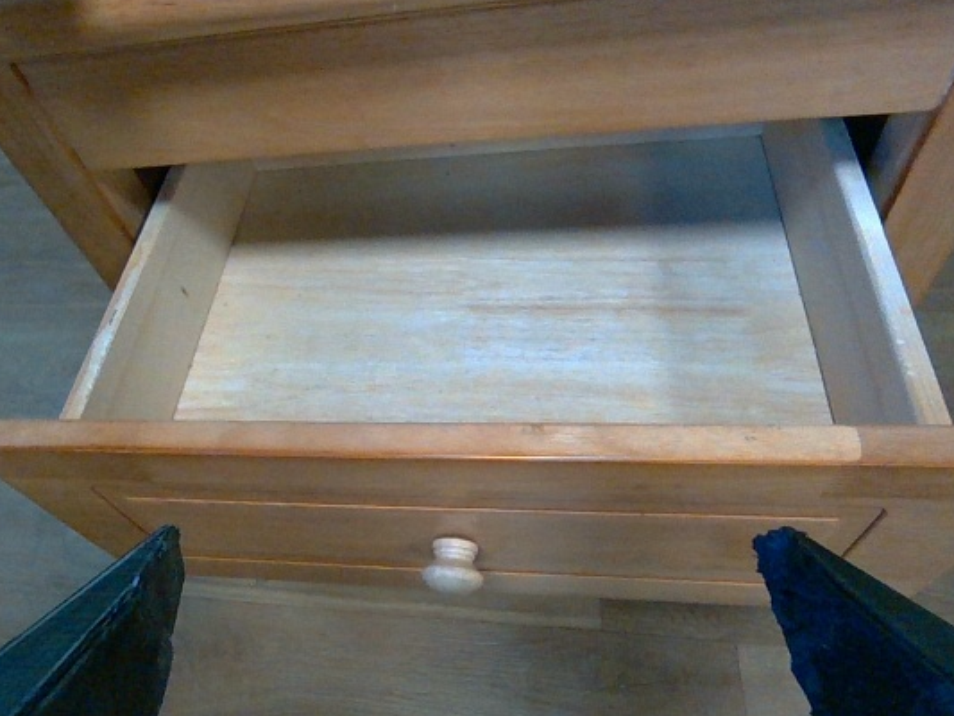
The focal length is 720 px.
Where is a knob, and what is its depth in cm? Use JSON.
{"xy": [453, 564], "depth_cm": 28.3}
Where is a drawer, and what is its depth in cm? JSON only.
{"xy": [509, 457], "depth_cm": 23.0}
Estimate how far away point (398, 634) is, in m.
0.603
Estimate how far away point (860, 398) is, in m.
0.301
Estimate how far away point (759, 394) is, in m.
0.344
